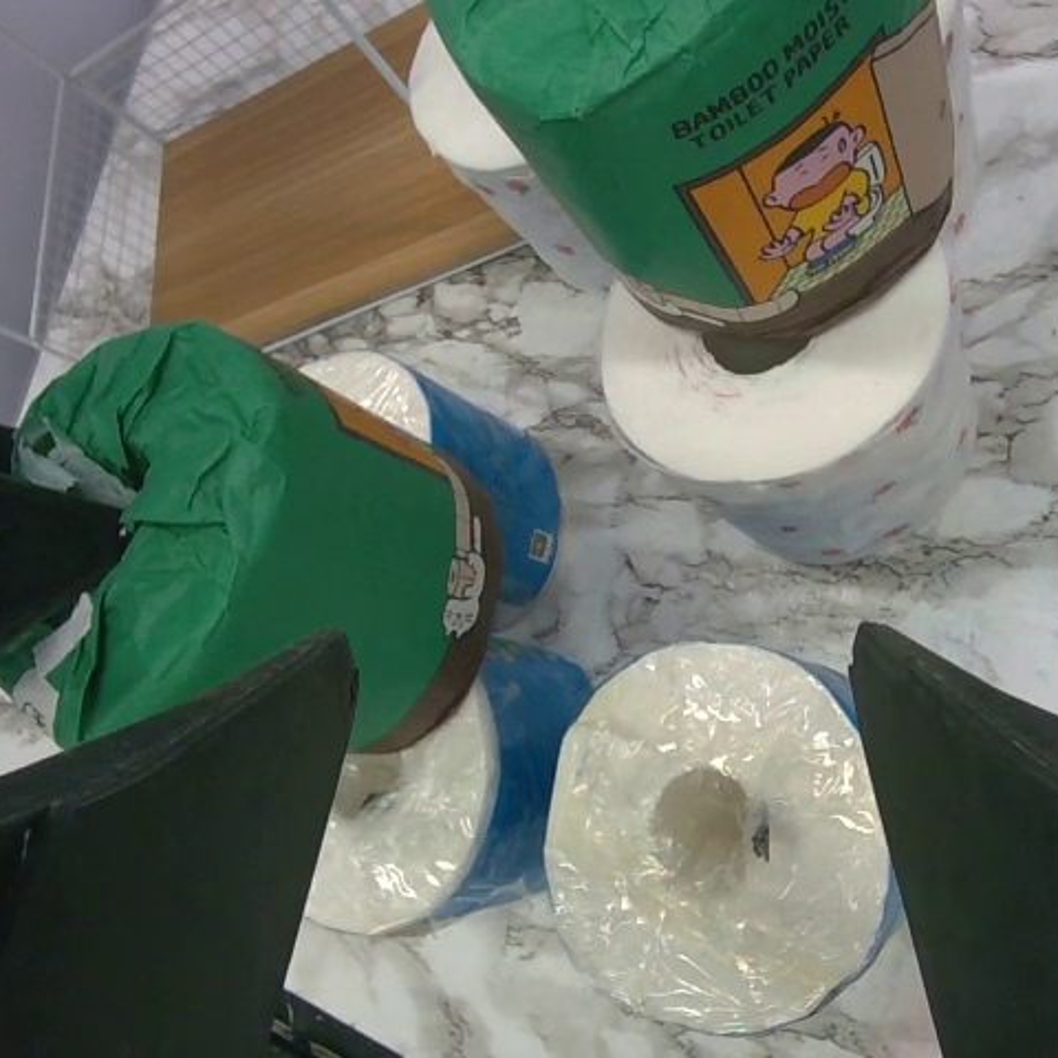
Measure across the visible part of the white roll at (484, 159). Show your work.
Real span ≈ 12.1 cm
Edge pixels: (414, 63), (577, 287)
Span in pixels = √((577 - 414)² + (287 - 63)²) = 277 px
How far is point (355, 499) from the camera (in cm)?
23.2
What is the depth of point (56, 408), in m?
0.229
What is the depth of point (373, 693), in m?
0.260
